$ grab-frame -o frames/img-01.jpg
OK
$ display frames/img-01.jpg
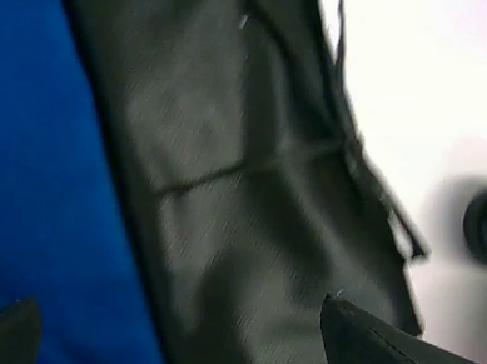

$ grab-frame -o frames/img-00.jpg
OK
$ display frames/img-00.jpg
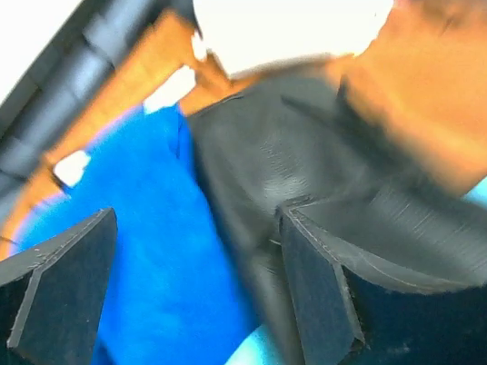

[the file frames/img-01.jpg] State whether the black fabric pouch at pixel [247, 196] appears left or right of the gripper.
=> right
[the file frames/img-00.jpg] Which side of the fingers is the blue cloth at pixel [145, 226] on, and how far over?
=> 2.6 centimeters to the left
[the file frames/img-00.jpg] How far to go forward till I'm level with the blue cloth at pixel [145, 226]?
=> ~1.0 centimeters
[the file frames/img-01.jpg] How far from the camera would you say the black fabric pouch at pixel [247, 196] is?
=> ~22.3 centimeters
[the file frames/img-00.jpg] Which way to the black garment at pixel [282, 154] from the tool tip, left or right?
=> right
